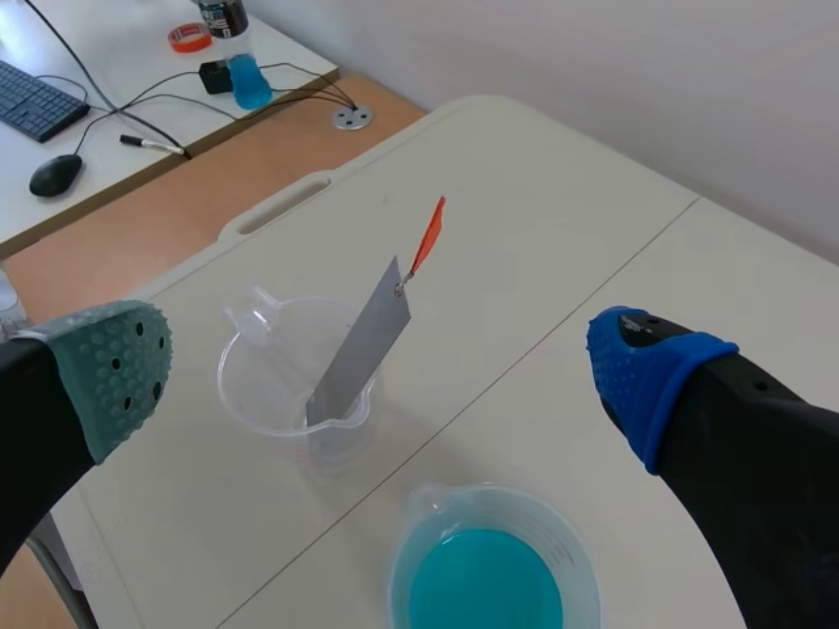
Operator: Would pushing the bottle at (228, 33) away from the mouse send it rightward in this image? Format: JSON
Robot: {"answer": "yes"}
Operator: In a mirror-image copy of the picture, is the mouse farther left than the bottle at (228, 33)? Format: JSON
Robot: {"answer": "no"}
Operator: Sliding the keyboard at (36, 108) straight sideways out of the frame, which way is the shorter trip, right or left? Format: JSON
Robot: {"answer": "left"}
